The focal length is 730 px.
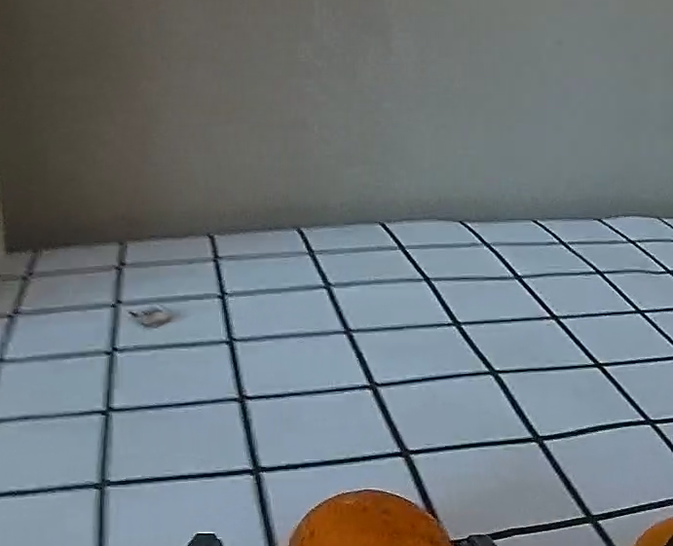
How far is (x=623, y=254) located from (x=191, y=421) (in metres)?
0.256

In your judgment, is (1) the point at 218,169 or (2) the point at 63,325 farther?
(1) the point at 218,169

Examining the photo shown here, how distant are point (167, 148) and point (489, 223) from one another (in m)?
0.179

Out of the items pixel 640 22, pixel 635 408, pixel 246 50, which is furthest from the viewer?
pixel 640 22

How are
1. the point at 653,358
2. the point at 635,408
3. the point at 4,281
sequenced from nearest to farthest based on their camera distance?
1. the point at 635,408
2. the point at 653,358
3. the point at 4,281

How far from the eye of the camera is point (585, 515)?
19.7 centimetres

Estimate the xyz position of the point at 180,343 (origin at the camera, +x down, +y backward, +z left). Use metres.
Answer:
(0.026, -0.278, 0.060)

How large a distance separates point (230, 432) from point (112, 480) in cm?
4.2

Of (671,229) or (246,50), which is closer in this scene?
(246,50)

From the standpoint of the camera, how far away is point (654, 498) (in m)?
0.202

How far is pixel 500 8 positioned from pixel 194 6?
16.4 centimetres

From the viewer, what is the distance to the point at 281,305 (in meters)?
0.307

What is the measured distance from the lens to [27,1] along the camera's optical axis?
327 millimetres

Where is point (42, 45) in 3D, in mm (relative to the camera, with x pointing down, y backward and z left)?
(-119, -338, 147)

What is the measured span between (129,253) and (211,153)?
7.1 centimetres

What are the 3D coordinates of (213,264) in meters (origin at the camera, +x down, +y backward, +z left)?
(-0.005, -0.343, 0.058)

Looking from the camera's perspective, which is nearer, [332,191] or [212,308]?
[212,308]

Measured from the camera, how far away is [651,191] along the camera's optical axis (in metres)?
0.450

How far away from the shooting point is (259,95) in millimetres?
376

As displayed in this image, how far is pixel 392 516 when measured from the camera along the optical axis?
14.0cm

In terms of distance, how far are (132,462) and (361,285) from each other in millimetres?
144

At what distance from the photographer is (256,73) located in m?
0.370

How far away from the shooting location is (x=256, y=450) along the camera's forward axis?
0.221m
